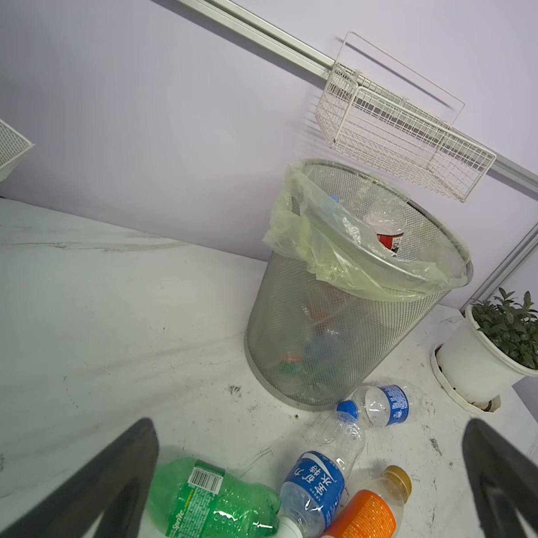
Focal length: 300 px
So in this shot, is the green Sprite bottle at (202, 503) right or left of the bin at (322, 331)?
left
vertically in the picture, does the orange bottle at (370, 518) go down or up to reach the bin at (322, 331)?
up
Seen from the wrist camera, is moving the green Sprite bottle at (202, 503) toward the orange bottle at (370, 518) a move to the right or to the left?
right
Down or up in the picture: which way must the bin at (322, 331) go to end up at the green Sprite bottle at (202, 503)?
down
